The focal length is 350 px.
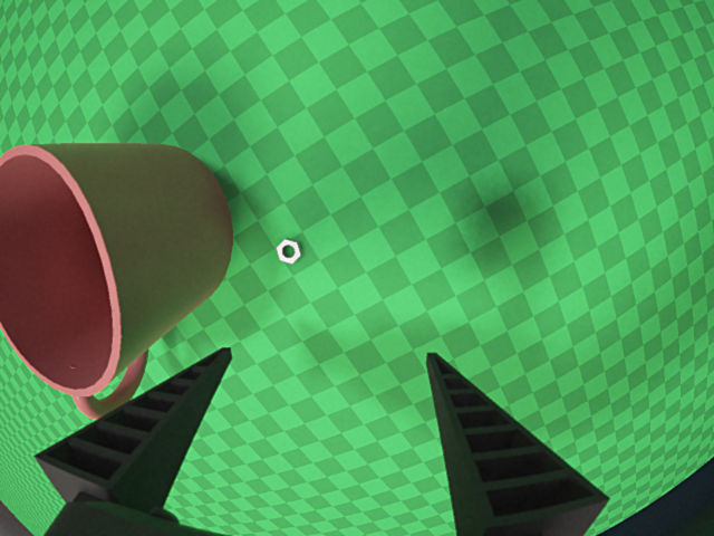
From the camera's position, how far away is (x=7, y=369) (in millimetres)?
216

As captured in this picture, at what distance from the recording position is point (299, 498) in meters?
0.211

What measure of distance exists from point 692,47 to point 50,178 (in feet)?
1.098

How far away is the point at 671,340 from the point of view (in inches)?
6.22

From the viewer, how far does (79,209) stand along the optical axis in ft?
0.463

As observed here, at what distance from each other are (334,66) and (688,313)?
0.248 meters

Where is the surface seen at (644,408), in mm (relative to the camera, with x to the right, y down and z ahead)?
(197, 96, 173)

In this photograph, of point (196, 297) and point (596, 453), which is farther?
point (596, 453)

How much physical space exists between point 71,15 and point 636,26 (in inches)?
12.75

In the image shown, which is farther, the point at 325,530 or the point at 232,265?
the point at 325,530

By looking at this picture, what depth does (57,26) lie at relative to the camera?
0.130 meters

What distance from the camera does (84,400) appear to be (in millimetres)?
110

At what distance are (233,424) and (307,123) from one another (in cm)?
17.5

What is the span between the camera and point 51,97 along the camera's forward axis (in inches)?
5.66

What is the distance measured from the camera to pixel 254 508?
22.0 centimetres

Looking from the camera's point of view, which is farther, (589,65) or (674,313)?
(674,313)

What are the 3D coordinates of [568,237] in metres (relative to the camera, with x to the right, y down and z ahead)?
(0.101, -0.015, 0.148)
